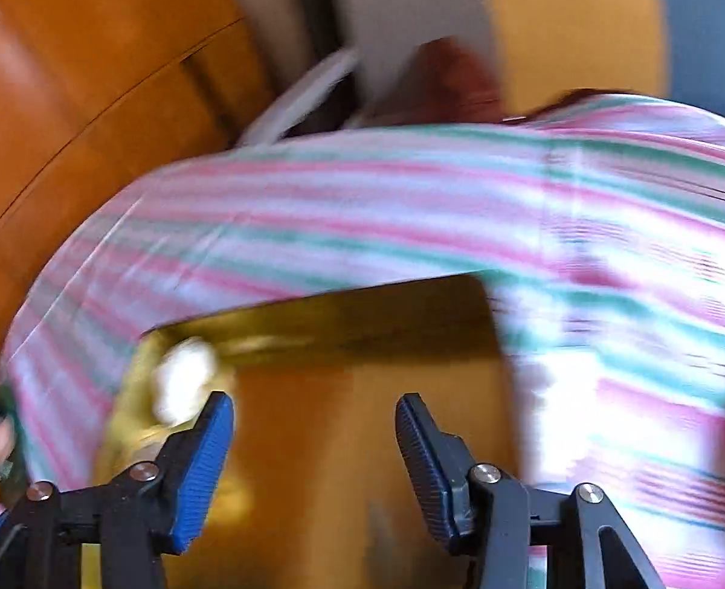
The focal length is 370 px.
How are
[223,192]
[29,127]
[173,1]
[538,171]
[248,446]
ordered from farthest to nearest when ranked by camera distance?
[173,1], [29,127], [223,192], [538,171], [248,446]

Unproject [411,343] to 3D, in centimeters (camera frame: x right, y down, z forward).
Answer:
(3.4, 3.3, 24.8)

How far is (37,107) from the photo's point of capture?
0.54m

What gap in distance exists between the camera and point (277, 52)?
1.14 meters

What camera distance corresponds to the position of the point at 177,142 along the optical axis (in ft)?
3.08

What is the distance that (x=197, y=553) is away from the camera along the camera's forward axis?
0.19 metres

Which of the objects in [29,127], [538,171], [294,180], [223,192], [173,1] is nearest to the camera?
[538,171]

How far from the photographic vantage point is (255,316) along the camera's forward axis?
26.1cm

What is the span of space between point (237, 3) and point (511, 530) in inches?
59.35

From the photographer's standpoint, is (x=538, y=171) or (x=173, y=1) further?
(x=173, y=1)

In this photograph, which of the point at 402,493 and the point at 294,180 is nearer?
the point at 402,493

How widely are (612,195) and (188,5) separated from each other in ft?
4.11

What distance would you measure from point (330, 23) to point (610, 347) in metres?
1.00

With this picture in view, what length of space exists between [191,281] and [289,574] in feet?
1.01

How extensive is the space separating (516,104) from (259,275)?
71.8 centimetres

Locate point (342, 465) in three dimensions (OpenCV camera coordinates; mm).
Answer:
(-10, 104, 209)

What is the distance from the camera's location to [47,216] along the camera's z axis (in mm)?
632

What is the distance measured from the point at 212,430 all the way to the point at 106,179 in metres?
0.97

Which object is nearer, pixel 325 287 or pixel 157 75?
pixel 325 287

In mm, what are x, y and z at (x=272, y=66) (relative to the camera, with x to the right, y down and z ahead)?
(-314, -875, 1193)

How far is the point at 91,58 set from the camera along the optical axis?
621mm

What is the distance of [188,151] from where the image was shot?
976mm

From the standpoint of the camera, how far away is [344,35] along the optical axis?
78.8cm
